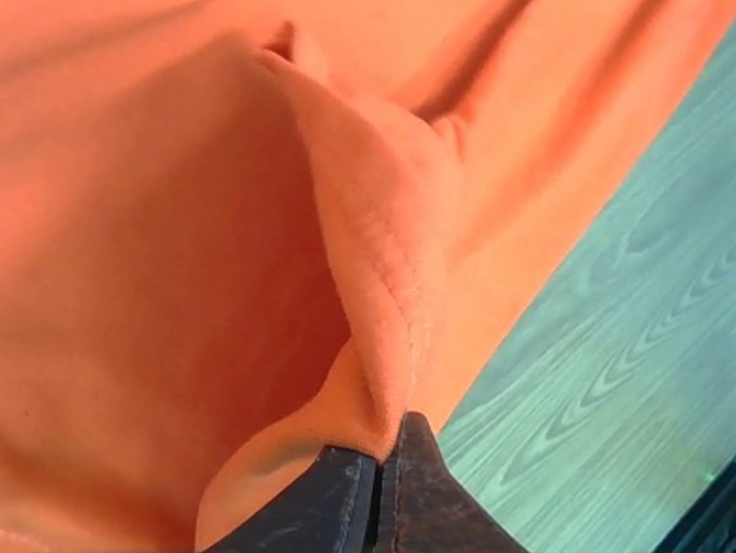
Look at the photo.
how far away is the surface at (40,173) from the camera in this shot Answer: 0.198 metres
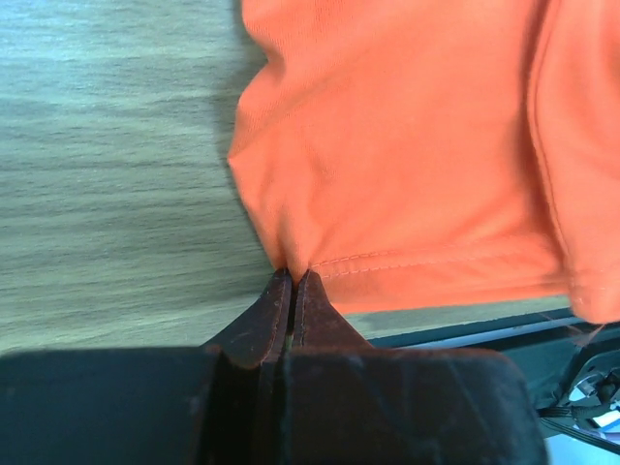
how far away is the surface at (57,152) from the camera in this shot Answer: 0.104 metres
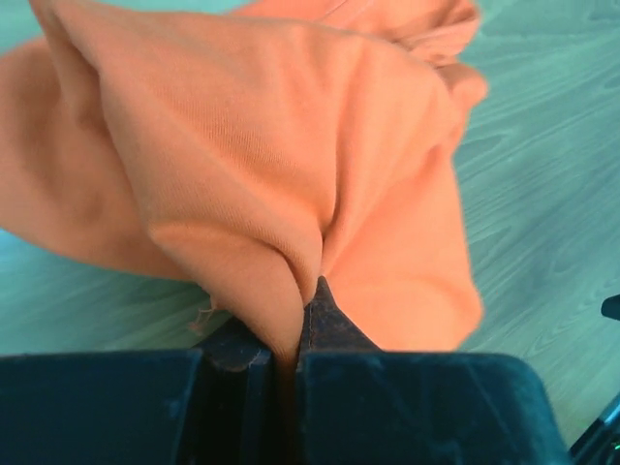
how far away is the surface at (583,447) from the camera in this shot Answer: 0.465 metres
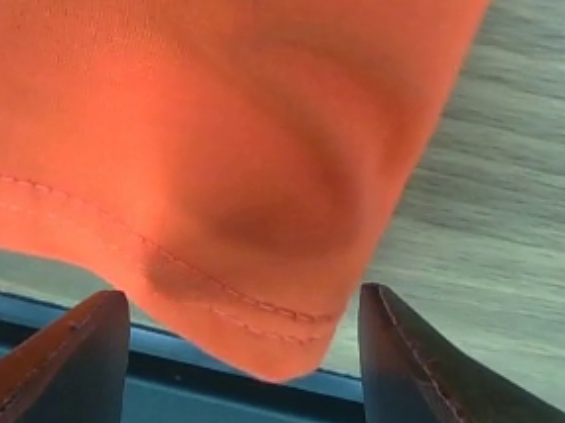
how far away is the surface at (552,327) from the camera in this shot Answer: 0.179 metres
